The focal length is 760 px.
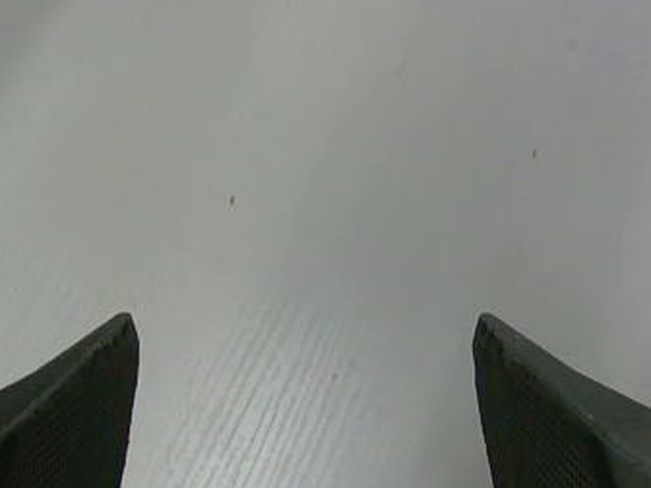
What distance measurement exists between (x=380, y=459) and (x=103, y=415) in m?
0.160

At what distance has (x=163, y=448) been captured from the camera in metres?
0.285

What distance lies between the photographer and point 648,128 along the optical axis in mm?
277

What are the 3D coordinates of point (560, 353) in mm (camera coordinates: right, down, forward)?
(81, 38, 263)

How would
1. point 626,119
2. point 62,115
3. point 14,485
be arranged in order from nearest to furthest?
point 14,485 < point 626,119 < point 62,115

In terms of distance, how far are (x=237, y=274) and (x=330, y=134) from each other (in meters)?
0.067

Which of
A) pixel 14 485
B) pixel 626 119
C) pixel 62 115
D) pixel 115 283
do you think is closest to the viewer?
pixel 14 485

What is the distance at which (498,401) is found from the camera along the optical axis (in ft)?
0.420

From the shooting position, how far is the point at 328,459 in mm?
270

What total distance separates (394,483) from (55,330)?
0.150m

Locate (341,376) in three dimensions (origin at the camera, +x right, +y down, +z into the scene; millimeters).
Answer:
(6, 48, 277)

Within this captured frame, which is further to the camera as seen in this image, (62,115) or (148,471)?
(62,115)

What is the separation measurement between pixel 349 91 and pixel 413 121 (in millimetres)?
30

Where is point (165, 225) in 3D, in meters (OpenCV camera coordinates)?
(-0.066, -0.008, 0.311)

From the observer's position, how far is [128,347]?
142mm

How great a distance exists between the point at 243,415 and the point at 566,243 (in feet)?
0.437

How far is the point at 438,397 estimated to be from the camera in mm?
268

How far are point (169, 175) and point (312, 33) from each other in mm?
85

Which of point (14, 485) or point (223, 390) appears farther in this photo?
point (223, 390)

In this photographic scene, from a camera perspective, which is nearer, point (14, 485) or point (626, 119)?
point (14, 485)

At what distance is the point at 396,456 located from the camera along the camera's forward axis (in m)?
0.265

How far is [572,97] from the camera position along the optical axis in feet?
0.940

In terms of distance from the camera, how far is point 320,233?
0.965 feet
